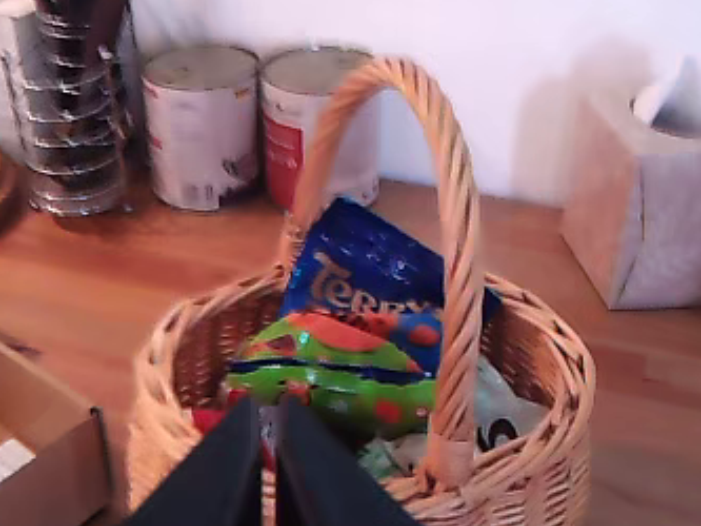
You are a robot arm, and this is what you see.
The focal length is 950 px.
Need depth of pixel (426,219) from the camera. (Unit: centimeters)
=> 78.7 centimeters from the camera.
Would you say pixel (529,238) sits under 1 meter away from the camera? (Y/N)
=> Y
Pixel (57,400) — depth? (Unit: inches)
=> The depth is 19.7 inches.
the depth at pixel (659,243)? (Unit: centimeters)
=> Approximately 66.1 centimeters.
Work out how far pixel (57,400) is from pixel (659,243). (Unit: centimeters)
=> Close to 40.5 centimeters.
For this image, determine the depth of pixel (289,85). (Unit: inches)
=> Somewhere near 29.1 inches.
